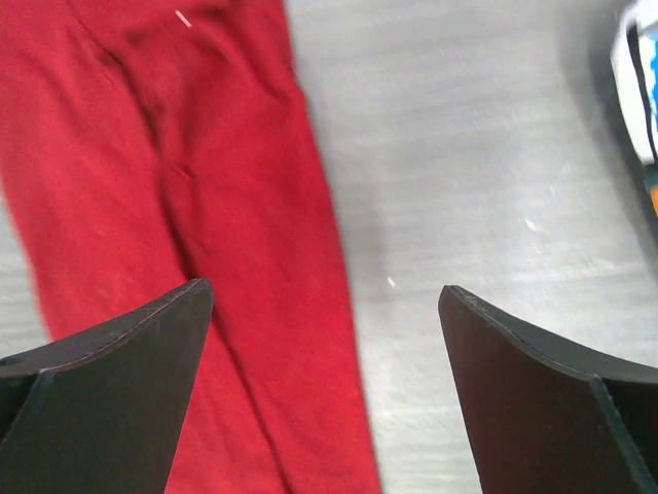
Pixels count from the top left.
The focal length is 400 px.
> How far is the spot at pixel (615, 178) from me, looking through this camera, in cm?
about 24.8 cm
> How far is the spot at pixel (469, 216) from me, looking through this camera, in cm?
about 26.3 cm
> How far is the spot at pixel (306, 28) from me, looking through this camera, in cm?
about 27.0 cm
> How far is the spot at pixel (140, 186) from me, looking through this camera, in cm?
about 27.8 cm
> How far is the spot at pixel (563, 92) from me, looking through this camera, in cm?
about 25.0 cm
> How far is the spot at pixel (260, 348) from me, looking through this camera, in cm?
about 28.1 cm
